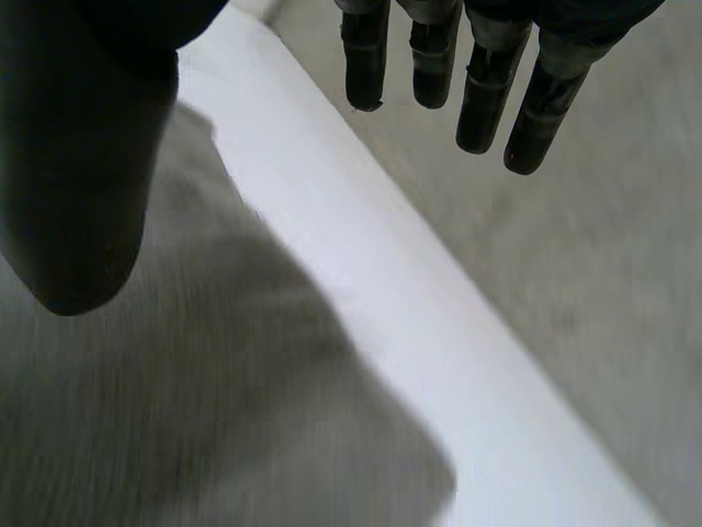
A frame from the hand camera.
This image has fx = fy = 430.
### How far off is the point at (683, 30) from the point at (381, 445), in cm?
58.8 centimetres

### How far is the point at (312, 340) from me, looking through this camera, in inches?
12.7 inches

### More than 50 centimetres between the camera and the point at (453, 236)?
yes

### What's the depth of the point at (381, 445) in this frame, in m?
0.303 metres

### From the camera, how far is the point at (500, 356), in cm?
53.9 centimetres

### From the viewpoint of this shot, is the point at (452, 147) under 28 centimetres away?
no

